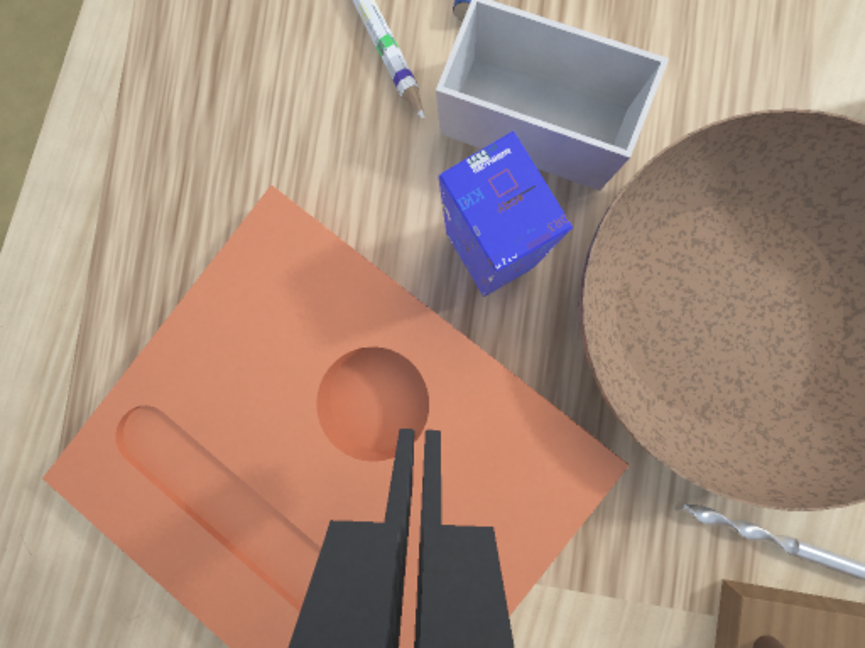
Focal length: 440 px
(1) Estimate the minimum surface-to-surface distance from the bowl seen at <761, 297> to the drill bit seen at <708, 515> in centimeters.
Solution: 2.8
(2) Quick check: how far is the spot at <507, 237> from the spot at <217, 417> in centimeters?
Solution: 16.5
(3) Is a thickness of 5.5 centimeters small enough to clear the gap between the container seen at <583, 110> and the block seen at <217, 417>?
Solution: Yes
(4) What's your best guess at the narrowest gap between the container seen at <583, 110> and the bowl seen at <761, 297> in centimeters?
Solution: 0.7
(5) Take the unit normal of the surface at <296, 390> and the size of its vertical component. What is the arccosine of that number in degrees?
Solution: 0
